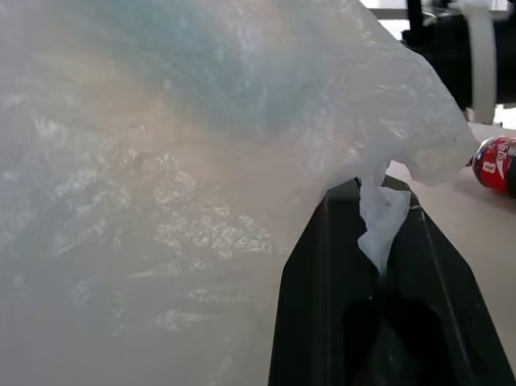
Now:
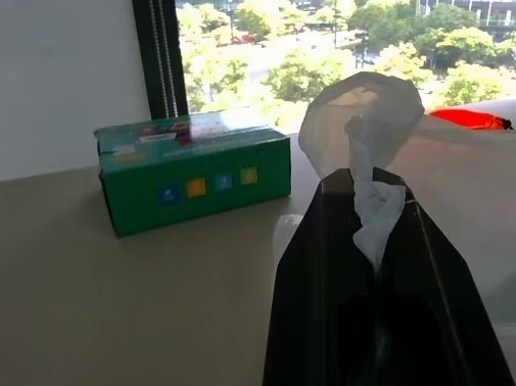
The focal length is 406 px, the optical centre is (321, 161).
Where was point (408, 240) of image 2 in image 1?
on the gripper
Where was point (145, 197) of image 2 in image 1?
out of view
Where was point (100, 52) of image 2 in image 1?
out of view
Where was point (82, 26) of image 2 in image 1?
out of view
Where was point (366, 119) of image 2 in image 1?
moved
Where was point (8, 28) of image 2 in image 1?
out of view
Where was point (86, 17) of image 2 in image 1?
out of view
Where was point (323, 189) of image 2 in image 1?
on the gripper
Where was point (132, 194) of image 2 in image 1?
out of view
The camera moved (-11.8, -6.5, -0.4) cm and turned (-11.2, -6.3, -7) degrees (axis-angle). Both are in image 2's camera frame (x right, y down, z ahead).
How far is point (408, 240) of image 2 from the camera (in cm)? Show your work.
Match in image 1: it moves with the camera, so can't triangulate
Depth ≈ 6.5 cm
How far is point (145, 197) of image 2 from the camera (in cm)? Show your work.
Match in image 1: out of view, so can't triangulate
Depth ≈ 37.2 cm
